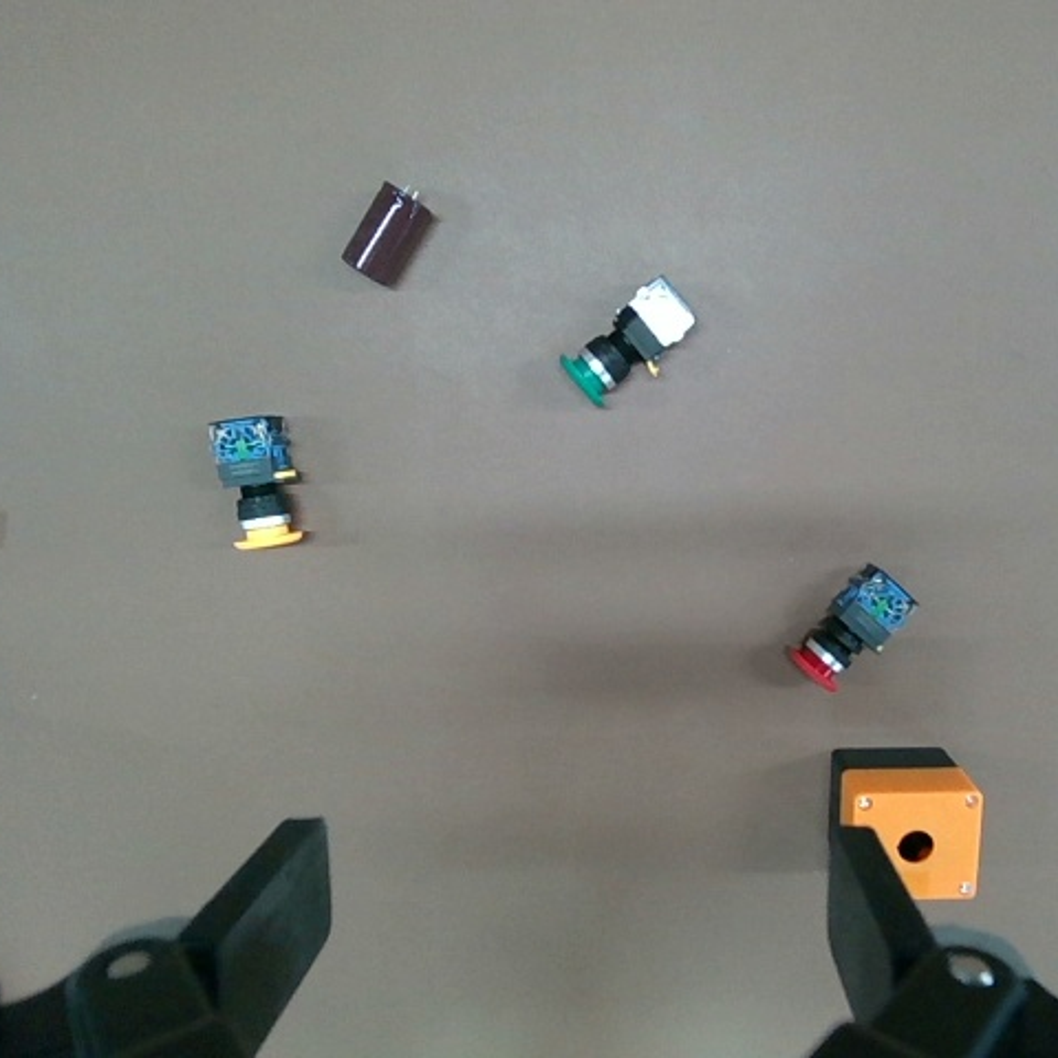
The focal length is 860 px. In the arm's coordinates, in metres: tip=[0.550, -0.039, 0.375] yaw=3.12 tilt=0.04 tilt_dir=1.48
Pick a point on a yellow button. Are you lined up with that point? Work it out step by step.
Yellow button: pixel (256, 474)
Spot straight below the gripper: (621, 535)
Gap right in the picture ≈ -0.213 m
Gap up in the picture ≈ 0.043 m
Picture right, in the arm's axes = (cos(yaw), sin(yaw)) = (cos(3.12), sin(3.12)) = (-1.000, 0.022)
Picture up, in the arm's axes = (-sin(yaw), cos(yaw)) = (-0.022, -1.000)
Move = gap right · picture right + gap up · picture up = -0.213 · (-1.000, 0.022) + 0.043 · (-0.022, -1.000) = (0.212, -0.048) m
Goal = tip + move = (0.550, -0.039) + (0.212, -0.048) = (0.762, -0.087) m
Length of the move = √(0.212² + (-0.048)²) = 0.217 m
Lined up (within 0.02 m)? 0.217 ≥ 0.02, so no
